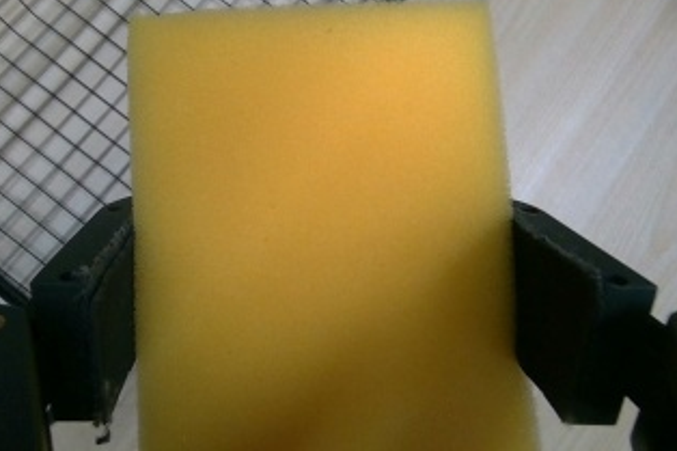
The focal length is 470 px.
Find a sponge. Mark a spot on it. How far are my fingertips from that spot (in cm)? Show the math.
Where the fingertips would meet: pixel (316, 219), depth: about 11.2 cm
Sponge: pixel (318, 225), depth: about 8.0 cm
Forward = object depth - fingertip depth = 8.0 - 11.2 = -3.2 cm
Right of the fingertips: about -0.3 cm
Down from the fingertips: about -0.1 cm
Total distance = sqrt(forward^2 + right^2 + down^2) = sqrt((-3.2)^2 + (-0.3)^2 + (-0.1)^2) = 3.2 cm
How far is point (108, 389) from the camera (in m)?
0.068
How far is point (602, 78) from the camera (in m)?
0.248
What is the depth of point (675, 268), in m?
0.237
